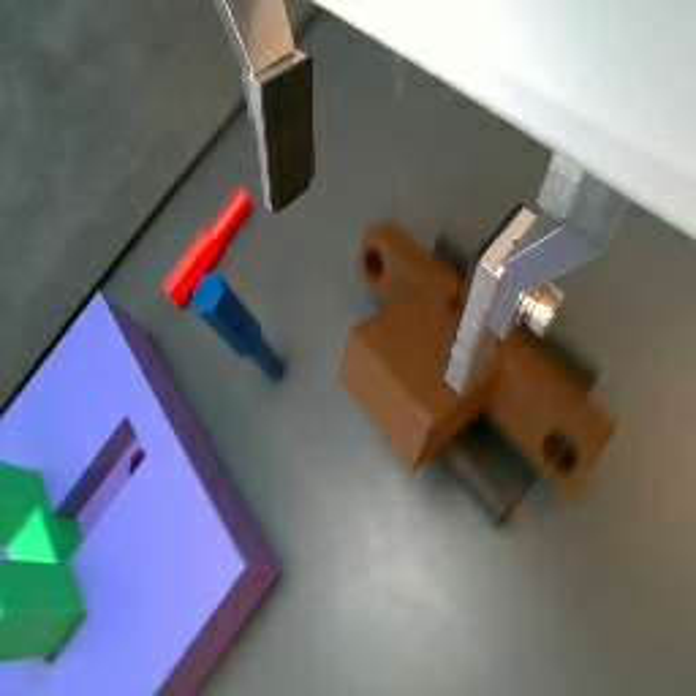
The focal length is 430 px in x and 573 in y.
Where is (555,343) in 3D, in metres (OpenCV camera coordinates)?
(0.129, -0.003, 0.253)

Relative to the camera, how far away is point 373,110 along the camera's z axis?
1.315 feet

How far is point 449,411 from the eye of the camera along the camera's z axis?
0.212m

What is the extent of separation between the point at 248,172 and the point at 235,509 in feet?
0.836

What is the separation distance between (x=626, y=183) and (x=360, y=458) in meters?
0.256

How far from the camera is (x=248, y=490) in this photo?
0.326 meters

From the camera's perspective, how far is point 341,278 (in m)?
0.357

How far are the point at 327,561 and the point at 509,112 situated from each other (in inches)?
10.33

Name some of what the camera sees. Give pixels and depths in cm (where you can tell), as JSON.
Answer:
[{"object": "thin red peg", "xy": [207, 246], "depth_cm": 38.9}, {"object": "large flat lavender-purple square board", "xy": [120, 517], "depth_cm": 28.9}, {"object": "small dark fixture", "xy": [493, 477]}, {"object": "upright blue peg", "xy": [235, 319], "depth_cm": 27.4}]

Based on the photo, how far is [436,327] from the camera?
0.249 m

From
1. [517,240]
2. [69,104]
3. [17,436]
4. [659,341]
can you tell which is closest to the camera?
[517,240]

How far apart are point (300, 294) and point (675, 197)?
0.315m

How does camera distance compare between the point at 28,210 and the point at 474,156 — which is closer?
the point at 474,156

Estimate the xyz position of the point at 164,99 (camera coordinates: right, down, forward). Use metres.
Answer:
(-0.179, -0.192, 0.430)

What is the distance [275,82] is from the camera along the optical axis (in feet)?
0.462

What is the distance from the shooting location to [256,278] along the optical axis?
15.12 inches

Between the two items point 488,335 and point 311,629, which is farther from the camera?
point 311,629

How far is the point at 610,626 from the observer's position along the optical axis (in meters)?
0.234
